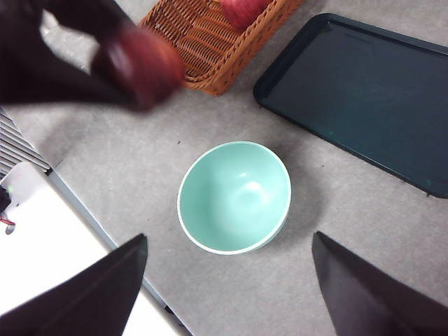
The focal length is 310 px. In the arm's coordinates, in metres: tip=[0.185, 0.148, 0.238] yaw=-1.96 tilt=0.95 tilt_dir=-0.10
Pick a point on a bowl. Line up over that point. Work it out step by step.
Bowl: pixel (234, 196)
Spot straight below the gripper: (312, 307)
Gap right in the picture ≈ -0.073 m
Gap up in the picture ≈ 0.120 m
Picture right, in the arm's axes = (cos(yaw), sin(yaw)) = (cos(-1.96), sin(-1.96)) = (-0.379, -0.925)
Picture up, in the arm's axes = (-sin(yaw), cos(yaw)) = (0.925, -0.379)
Move = gap right × picture right + gap up × picture up = -0.073 × (-0.379, -0.925) + 0.120 × (0.925, -0.379) = (0.139, 0.022) m
Target = tip + move = (0.185, 0.148) + (0.139, 0.022) = (0.324, 0.170) m
Distance to move = √(0.139² + 0.022²) = 0.141 m
Lined up already (within 0.02 m)? 0.141 ≥ 0.02, so no
